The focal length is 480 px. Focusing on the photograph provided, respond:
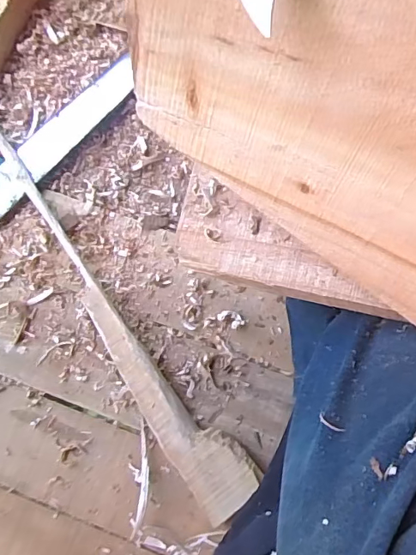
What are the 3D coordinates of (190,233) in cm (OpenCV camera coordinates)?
(-1.1, -2.8, 31.2)

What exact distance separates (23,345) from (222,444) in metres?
0.199

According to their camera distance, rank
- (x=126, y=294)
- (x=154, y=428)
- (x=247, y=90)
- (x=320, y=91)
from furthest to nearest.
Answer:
1. (x=126, y=294)
2. (x=154, y=428)
3. (x=247, y=90)
4. (x=320, y=91)

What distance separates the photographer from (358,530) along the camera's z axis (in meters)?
0.200

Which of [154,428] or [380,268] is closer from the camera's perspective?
[380,268]

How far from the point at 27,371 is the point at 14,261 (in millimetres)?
104

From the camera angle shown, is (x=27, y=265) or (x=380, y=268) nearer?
(x=380, y=268)

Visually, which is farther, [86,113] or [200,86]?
[86,113]

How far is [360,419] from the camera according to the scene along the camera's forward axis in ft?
0.777

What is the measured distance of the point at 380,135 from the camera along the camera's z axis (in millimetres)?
194

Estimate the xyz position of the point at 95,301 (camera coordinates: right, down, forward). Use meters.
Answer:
(-0.098, 0.021, 0.424)

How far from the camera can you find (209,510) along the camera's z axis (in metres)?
0.381

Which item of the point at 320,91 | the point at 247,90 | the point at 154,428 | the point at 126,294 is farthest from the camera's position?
the point at 126,294

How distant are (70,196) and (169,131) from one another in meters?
0.224

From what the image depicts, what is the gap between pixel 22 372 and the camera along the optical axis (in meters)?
0.432

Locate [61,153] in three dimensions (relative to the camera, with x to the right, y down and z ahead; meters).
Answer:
(-0.142, -0.119, 0.471)

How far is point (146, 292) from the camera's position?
44.1cm

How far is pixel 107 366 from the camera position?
0.426m

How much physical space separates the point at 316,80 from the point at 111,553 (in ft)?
1.256

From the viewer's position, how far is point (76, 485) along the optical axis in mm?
408

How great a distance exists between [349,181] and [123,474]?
1.040 feet

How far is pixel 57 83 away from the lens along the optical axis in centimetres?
49.9
